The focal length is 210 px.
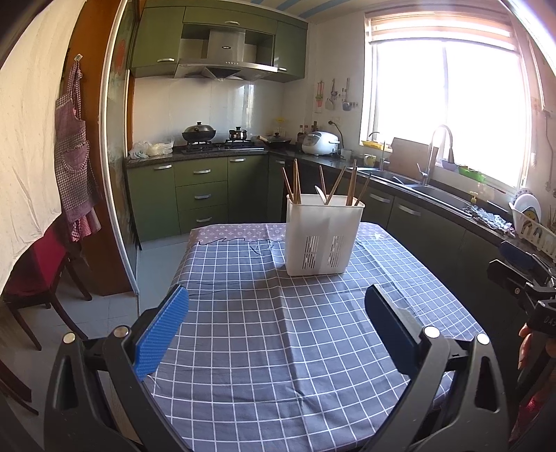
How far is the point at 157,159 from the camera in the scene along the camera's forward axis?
1453 mm

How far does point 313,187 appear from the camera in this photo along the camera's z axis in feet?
4.854

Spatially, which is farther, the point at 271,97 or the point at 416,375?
the point at 271,97

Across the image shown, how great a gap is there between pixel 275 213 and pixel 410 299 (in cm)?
171.9

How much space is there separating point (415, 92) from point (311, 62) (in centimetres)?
120.0

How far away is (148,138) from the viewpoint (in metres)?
1.722

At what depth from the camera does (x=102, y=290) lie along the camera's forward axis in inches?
43.06

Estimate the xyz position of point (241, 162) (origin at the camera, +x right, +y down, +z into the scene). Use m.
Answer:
(-0.309, -0.576, 1.825)

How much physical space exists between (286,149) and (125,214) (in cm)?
155.3

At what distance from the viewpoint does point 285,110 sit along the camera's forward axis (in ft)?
7.546

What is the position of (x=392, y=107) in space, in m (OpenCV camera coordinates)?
(0.964, -0.997, 1.384)

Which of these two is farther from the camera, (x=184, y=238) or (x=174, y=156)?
(x=184, y=238)

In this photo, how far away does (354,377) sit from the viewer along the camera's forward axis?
228 mm

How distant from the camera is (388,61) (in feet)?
4.058

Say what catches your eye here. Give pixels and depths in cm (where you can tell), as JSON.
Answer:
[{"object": "white slotted utensil holder", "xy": [321, 238], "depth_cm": 39.8}, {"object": "sink", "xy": [427, 193]}, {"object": "red chair", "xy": [38, 268]}, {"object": "blue checked tablecloth", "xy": [278, 341], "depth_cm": 29.0}]

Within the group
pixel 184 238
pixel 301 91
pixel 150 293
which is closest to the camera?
pixel 150 293

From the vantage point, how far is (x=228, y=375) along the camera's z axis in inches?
9.04

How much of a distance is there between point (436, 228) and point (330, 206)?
730 mm
